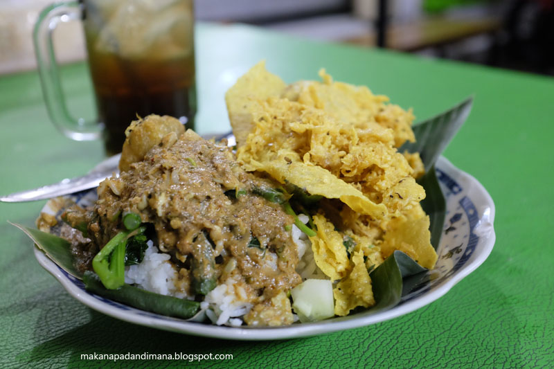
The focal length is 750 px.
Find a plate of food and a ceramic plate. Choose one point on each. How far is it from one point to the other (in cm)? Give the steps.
Plate of food: pixel (274, 219), depth ~ 34.9 cm
Ceramic plate: pixel (433, 285), depth ~ 32.9 cm
Gap across the image ~ 7.5 cm
Depth gap = 34.9 - 32.9 = 2.0 cm
Straight-line distance = sqrt(gap across the image**2 + depth gap**2) = sqrt(7.5**2 + 2.0**2) = 7.8 cm
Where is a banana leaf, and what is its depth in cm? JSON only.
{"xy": [397, 264], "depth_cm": 34.1}
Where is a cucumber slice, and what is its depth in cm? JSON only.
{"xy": [313, 300], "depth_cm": 33.2}
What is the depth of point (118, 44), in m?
0.49
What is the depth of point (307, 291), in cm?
33.5
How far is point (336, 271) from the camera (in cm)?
35.4
